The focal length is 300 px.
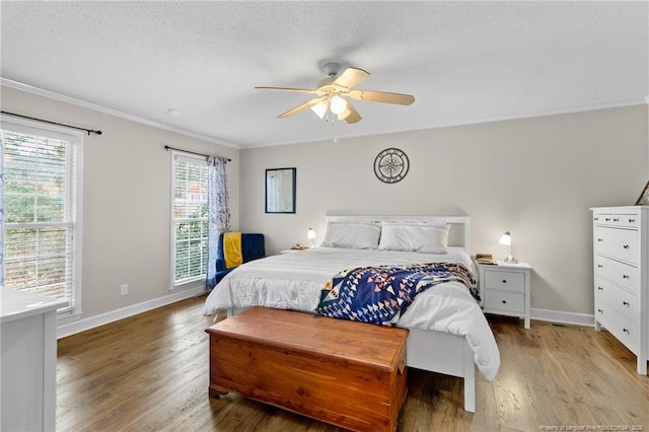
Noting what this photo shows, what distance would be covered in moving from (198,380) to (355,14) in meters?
2.69

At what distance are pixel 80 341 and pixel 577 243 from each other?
5.29 metres

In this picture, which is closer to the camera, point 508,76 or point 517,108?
point 508,76

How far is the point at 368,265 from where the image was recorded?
105 inches

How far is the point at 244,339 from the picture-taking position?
6.24 feet

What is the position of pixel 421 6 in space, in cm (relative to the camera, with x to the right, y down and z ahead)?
(54, -117, 167)

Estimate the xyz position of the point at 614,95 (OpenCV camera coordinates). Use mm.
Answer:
(2875, -1193, 2973)

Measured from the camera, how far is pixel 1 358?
1.01 meters

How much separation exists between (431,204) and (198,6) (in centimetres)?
332

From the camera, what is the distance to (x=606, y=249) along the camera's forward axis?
2.86 meters

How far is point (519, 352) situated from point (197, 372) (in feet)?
9.08

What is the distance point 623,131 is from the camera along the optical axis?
125 inches

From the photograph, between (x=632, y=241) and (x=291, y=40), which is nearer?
(x=291, y=40)

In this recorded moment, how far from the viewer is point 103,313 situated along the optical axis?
3.34 metres

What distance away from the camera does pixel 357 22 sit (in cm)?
182

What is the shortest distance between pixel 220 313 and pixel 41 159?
95.2 inches

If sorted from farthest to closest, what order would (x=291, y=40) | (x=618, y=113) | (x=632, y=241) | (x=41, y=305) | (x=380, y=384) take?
1. (x=618, y=113)
2. (x=632, y=241)
3. (x=291, y=40)
4. (x=380, y=384)
5. (x=41, y=305)

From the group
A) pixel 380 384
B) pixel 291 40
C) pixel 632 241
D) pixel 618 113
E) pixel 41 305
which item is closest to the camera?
pixel 41 305

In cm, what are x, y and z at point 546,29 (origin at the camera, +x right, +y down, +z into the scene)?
(139, -116, 187)

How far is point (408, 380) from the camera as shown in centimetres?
224

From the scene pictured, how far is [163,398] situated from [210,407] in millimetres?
356

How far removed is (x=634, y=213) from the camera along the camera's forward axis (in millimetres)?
2420

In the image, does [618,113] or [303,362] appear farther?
[618,113]
